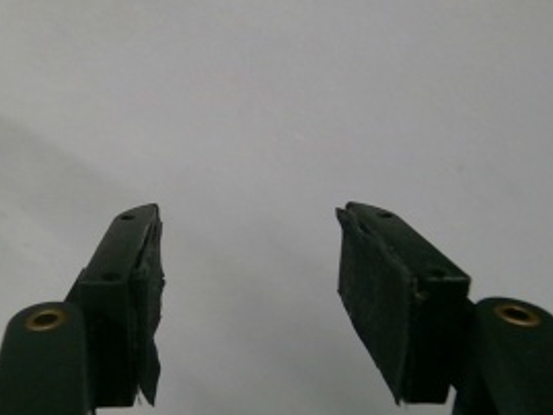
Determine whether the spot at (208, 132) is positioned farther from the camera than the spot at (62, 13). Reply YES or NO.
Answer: NO
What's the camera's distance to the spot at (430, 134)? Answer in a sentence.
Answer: From the lens, the spot at (430, 134) is about 24.0 cm away.
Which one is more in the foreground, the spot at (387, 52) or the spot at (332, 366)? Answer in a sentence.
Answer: Between the spot at (332, 366) and the spot at (387, 52), the nearer to the camera turns out to be the spot at (332, 366).
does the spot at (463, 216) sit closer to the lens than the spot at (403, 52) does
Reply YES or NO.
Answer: YES
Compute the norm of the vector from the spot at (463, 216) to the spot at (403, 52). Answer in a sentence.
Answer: The distance of the spot at (463, 216) from the spot at (403, 52) is about 11.1 cm.
